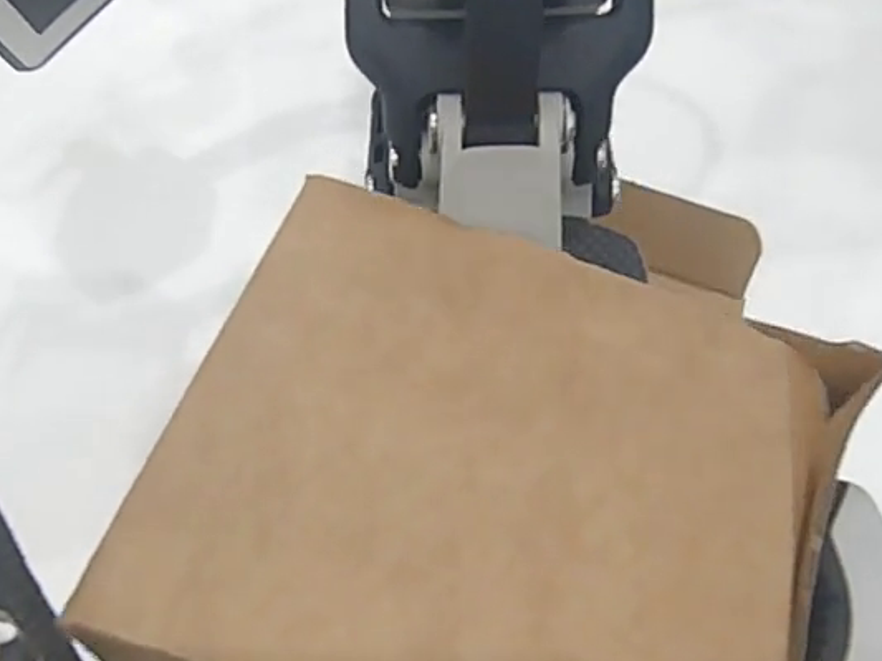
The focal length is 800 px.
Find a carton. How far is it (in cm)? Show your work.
Position in the image: (465, 489)
Edges: (198, 371), (792, 629)
Span in pixels = √((792 − 198)² + (629 − 371)²) = 648 px
Physical span ≈ 8.3 cm
Depth = focal length × physical span / span in pixels = 800 × 8.3 / 648 = 10.2 cm
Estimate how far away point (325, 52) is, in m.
0.27
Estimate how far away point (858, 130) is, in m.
0.27
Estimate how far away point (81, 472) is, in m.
0.19
